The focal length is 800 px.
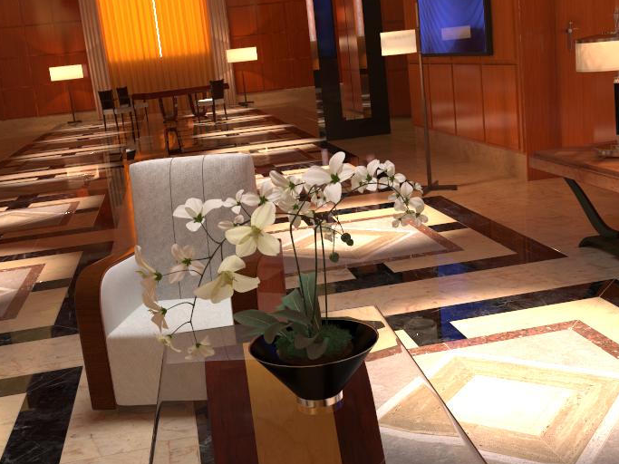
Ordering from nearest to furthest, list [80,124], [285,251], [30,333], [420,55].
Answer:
[30,333] < [285,251] < [420,55] < [80,124]

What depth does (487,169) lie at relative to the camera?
316 inches

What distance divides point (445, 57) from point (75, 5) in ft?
51.0

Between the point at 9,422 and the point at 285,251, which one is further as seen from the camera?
the point at 285,251

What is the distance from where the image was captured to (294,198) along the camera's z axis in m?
2.11

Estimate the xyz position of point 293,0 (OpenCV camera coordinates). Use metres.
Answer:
(-0.46, -6.53, 22.55)

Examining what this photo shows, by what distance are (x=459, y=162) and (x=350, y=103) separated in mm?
8068

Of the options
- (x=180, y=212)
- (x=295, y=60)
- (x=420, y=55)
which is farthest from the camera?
(x=295, y=60)

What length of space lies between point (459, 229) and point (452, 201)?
1.00 meters

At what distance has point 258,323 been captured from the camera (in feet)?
6.82

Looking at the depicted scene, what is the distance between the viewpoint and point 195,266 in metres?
2.03

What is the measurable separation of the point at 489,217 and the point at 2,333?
3.46m

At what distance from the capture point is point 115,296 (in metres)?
3.25

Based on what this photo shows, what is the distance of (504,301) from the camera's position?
4145 millimetres

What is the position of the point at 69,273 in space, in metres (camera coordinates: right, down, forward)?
(-1.69, 0.29, 5.67)

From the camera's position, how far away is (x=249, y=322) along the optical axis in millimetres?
2083

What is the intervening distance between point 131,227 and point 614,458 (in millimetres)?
5198

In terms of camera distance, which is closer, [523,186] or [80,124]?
[523,186]

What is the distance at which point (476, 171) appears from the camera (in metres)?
7.99

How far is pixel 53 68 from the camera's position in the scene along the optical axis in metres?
20.8

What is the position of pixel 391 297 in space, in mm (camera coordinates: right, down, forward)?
(452, 359, 4396)

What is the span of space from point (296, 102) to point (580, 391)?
1806 cm

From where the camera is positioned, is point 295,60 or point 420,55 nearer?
point 420,55
